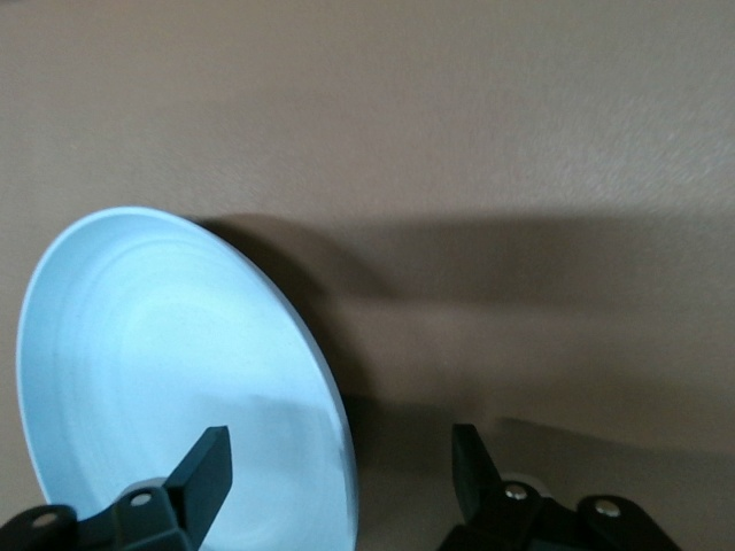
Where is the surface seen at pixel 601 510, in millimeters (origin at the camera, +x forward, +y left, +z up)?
(98, -51, -52)

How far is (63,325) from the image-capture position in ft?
0.727

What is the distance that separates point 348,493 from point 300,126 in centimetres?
13.5

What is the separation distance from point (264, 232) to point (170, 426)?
4.35 inches

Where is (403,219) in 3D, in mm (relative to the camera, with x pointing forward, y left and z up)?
(159, -12, 21)

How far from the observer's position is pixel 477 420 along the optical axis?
0.156m

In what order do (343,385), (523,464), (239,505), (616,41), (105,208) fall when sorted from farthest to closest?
(105,208) → (239,505) → (343,385) → (523,464) → (616,41)

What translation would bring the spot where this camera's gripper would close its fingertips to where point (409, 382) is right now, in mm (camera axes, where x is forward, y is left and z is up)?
(1, -25, 21)

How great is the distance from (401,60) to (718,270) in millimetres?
117

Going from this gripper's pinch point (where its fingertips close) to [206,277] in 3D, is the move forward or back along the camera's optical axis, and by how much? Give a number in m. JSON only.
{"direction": "forward", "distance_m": 0.028}

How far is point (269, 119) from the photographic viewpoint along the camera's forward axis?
17.7cm

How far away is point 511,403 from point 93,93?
0.779 feet

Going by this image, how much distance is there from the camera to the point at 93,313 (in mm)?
221

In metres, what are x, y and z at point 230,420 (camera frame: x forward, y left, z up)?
(0.199, 0.063, -0.065)

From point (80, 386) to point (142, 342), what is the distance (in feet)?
0.165

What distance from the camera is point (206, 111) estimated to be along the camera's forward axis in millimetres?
190

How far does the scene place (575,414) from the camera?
0.143 metres

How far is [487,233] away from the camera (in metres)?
0.148

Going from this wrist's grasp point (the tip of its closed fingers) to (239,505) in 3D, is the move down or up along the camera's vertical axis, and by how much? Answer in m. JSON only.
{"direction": "down", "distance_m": 0.045}

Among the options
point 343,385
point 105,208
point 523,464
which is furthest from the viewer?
point 105,208

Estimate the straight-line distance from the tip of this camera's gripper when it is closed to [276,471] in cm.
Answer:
4.7

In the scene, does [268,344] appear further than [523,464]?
Yes

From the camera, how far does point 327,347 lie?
17.8cm

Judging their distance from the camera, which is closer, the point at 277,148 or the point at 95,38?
the point at 277,148

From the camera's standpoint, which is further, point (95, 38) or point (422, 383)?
point (95, 38)

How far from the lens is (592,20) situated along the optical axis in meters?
0.129

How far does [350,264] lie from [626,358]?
97mm
